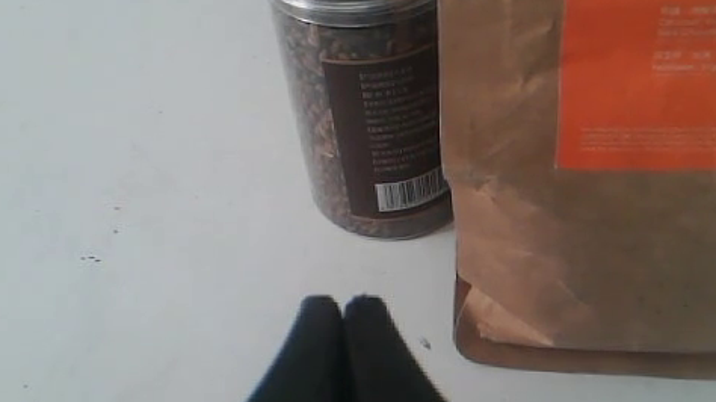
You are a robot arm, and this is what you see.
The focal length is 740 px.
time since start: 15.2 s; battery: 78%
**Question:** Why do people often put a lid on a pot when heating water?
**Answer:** A lid keeps heat and steam in, so the water boils sooner.

**Question:** From the fingertips, how far forward (along the gripper axis) is the silver-topped can @ (355, 64) in inches? Round it.
**Answer:** ~5 inches

**Question:** left/right distance from the fingertips to the small kraft pouch @ (621, 97)
Give it in inches. Round it.
**Answer:** Right by 3 inches

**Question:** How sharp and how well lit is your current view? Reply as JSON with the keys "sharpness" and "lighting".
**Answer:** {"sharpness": "slightly blurry", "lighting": "adequate"}

**Question:** Forward distance along the gripper's axis, fingertips to the small kraft pouch @ (621, 97) in inches? Round it.
**Answer:** ~3 inches

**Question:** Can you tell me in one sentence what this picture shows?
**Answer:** A clear container with a dark label and a brown paper bag with an orange label stand on a white surface, with dark gripper fingers at the bottom of the view.

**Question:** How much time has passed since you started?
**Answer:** 15.2 seconds

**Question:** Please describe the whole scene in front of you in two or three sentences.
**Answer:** I'm looking at a white surface with a few small dark specks on it. A see-through container filled with brownish bits stands near the top, and a brown bag with an orange label is beside it on the right. The tips of my dark gripper reach in from the bottom edge.

